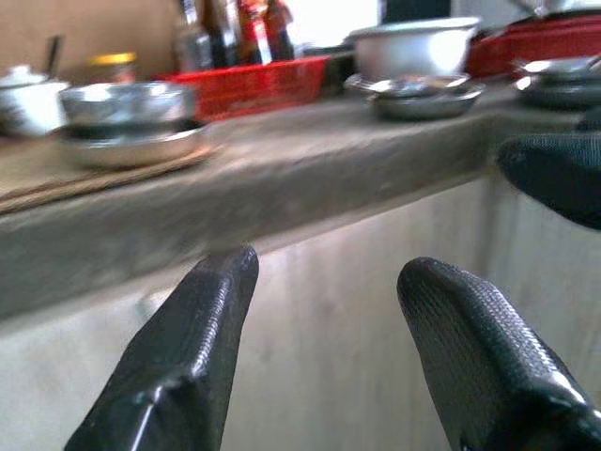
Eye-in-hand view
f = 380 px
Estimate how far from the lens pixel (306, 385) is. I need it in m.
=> Approximately 0.496 metres.
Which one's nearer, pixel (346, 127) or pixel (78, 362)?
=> Pixel (78, 362).
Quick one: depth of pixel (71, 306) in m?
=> Approximately 0.324 metres.
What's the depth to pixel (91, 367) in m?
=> Approximately 0.352 metres.
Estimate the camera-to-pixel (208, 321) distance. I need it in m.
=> Approximately 0.064 metres.
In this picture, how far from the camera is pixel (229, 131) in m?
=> Approximately 0.562 metres.
